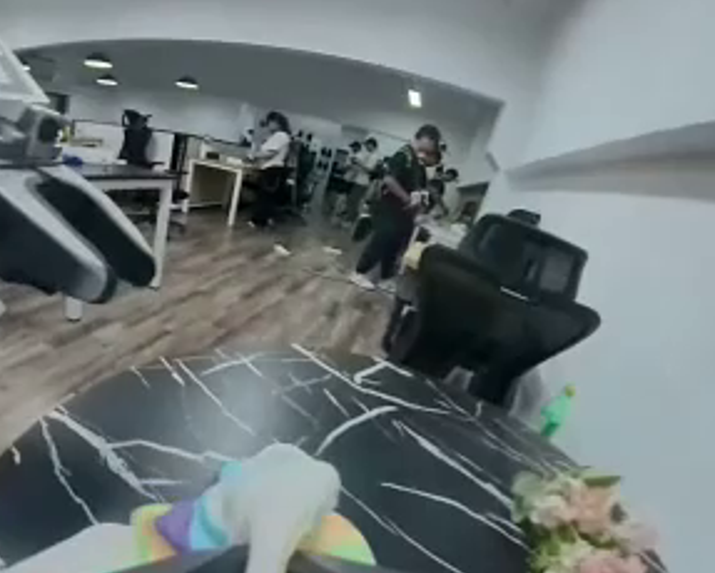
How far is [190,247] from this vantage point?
329.2 centimetres

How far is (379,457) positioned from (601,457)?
3.266 feet

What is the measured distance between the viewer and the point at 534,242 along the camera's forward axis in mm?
949

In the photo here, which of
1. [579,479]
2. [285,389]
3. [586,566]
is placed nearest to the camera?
[586,566]

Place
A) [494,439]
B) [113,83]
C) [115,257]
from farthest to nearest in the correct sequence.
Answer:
[113,83], [494,439], [115,257]

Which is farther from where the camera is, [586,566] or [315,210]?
[315,210]

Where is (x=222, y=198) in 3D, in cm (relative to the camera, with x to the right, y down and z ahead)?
(-180.2, -127.1, 499.1)

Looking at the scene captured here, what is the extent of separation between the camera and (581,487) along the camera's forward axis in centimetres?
33.8

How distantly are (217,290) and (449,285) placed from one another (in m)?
1.946

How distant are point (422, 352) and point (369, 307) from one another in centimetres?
198.2

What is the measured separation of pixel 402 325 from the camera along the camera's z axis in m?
1.581

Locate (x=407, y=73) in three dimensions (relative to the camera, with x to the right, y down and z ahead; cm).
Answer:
(55.4, -214.7, 375.0)

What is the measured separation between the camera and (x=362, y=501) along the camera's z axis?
33.4 cm

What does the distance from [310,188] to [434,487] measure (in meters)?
5.240

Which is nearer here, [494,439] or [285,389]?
[285,389]

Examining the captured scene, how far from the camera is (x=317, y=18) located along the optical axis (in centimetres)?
363.2

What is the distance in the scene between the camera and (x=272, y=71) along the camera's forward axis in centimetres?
450.8

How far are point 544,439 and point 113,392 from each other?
0.651m

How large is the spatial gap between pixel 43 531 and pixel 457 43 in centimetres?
442.3

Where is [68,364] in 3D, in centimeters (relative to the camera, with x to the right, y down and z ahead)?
(-123.9, 30.0, 128.8)

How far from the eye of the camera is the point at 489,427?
0.563 metres

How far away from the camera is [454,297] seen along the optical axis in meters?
1.096

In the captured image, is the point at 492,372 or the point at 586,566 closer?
the point at 586,566
